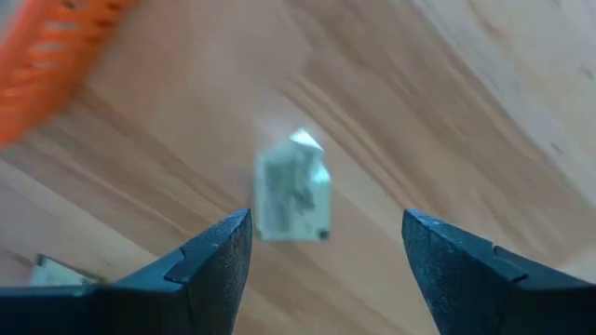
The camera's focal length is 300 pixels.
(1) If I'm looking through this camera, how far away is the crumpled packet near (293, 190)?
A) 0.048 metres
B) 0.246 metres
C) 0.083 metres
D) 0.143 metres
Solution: D
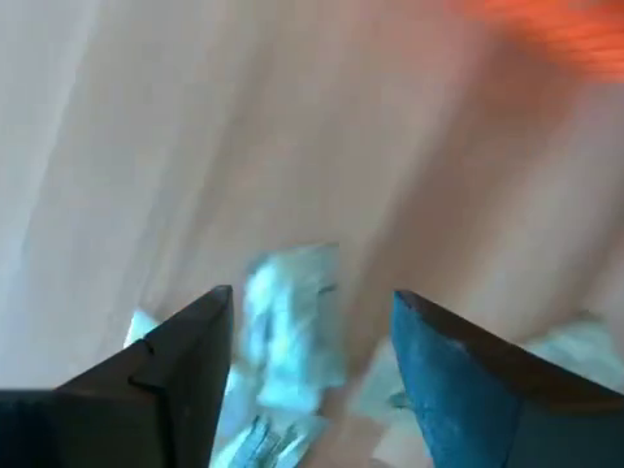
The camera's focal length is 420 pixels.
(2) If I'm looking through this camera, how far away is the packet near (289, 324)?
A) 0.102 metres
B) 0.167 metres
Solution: B
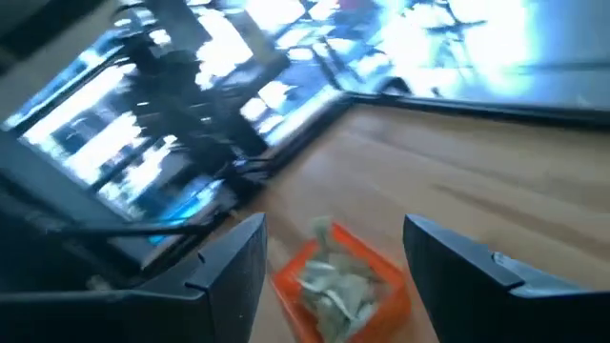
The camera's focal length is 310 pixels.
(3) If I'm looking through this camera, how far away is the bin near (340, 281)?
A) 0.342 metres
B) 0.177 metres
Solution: A
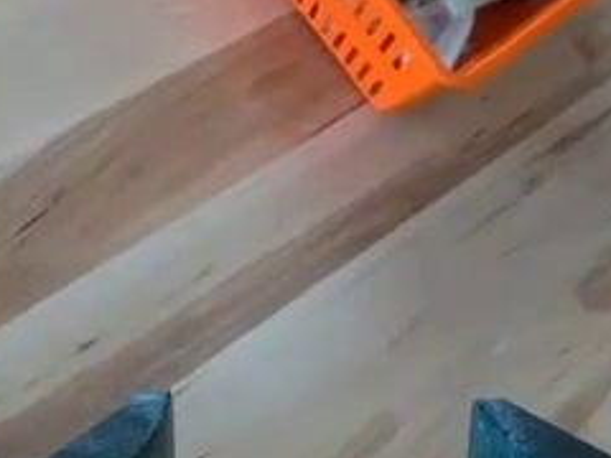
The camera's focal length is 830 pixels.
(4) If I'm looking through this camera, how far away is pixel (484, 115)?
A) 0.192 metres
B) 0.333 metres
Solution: B
